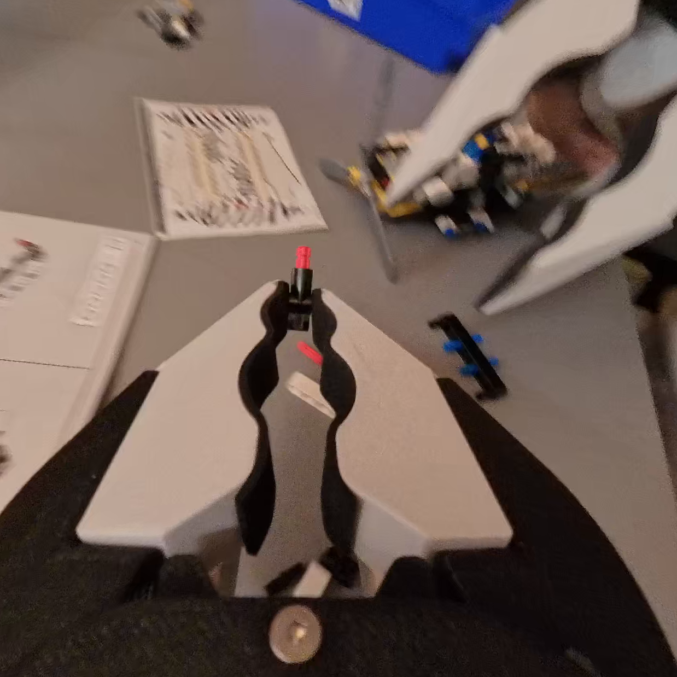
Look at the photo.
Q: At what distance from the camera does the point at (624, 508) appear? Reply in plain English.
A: That's 22.2 centimeters.
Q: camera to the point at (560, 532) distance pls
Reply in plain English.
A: Estimated at 6.8 centimeters.
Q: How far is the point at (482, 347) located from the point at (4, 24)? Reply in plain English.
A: Just about 45.4 centimeters.
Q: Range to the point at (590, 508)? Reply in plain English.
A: Estimated at 21.8 centimeters.
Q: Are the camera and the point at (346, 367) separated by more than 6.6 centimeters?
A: Yep
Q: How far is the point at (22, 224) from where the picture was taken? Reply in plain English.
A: Estimated at 22.9 centimeters.
